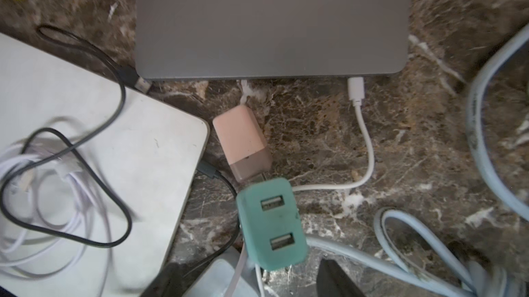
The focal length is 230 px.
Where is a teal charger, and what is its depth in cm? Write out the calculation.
Location: (271, 224)
Endpoints: (243, 232), (299, 217)
Span in pixels = √((299 - 243)² + (232 - 217)²) = 58 px
Actual span ≈ 3.8 cm
Depth = focal length · actual span / span in pixels = 230 · 3.8 / 58 = 15.1 cm
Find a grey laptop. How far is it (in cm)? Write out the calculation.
Location: (250, 8)
Endpoints: (137, 9), (408, 9)
Span in pixels = 408 - 137 = 271 px
Actual span ≈ 21.2 cm
Depth = focal length · actual span / span in pixels = 230 · 21.2 / 271 = 18.0 cm
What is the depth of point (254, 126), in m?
0.154
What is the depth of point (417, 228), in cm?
16.9
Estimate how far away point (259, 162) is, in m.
0.162
